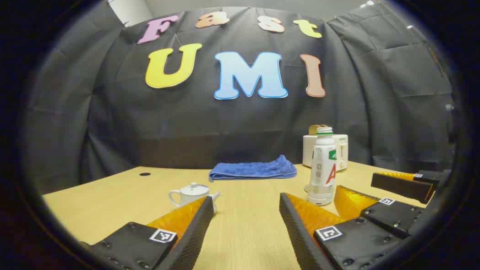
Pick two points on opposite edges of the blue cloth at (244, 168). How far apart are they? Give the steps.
Real span ≈ 36.3 cm
Edges: (211, 170), (294, 166)
Span in pixels = √((294 - 211)² + (170 - 166)²) = 83 px
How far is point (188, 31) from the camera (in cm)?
73.1
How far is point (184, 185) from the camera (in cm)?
48.8
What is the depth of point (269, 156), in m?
0.736
